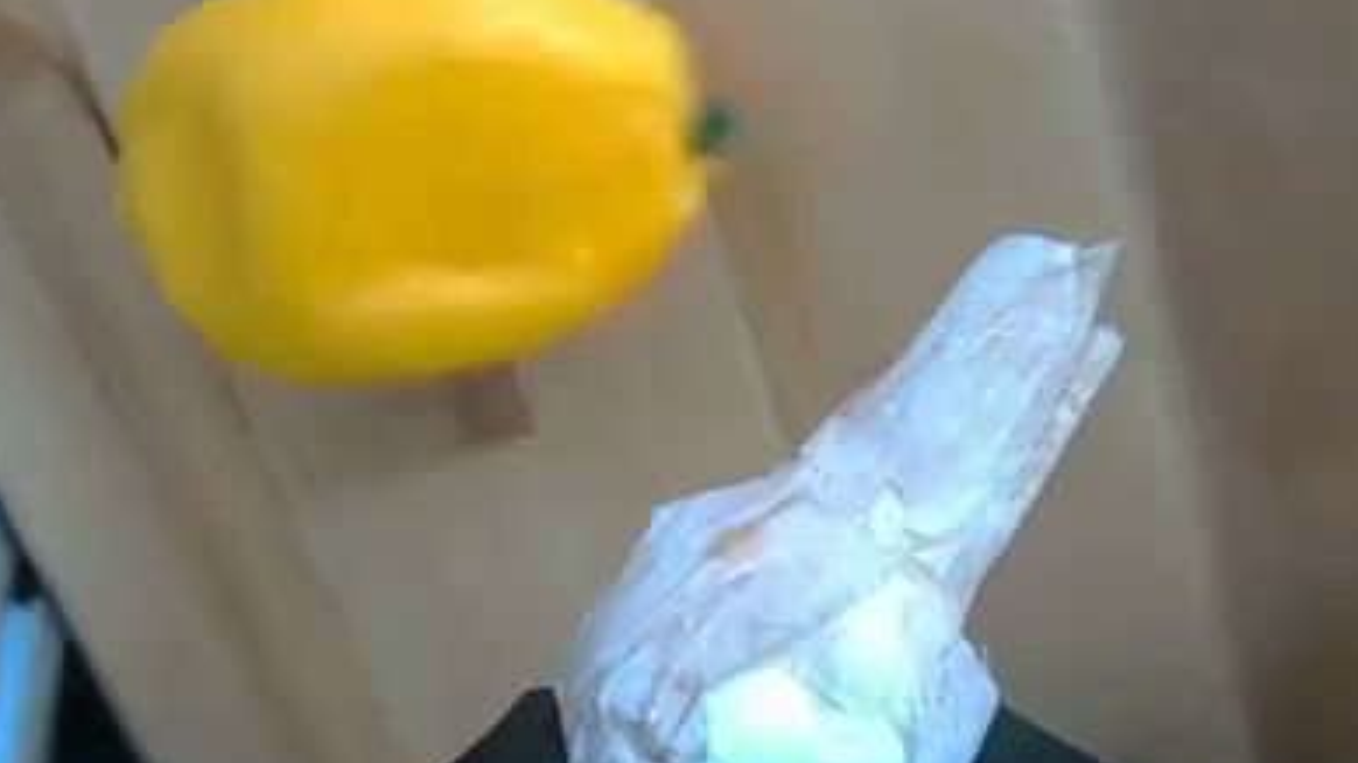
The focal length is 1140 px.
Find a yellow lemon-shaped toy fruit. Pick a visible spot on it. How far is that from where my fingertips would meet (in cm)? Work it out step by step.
Where the fingertips would meet: at (783, 740), depth ~ 10.9 cm
Yellow lemon-shaped toy fruit: at (414, 127), depth ~ 11.2 cm
Forward = object depth - fingertip depth = 11.2 - 10.9 = 0.3 cm
Right of the fingertips ~ -3.6 cm
Down from the fingertips ~ -6.0 cm
Total distance = sqrt(forward**2 + right**2 + down**2) = sqrt(0.3**2 + (-3.6)**2 + (-6.0)**2) = 7.0 cm
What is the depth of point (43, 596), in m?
0.191
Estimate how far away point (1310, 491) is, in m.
0.152
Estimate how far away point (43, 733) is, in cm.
18.8
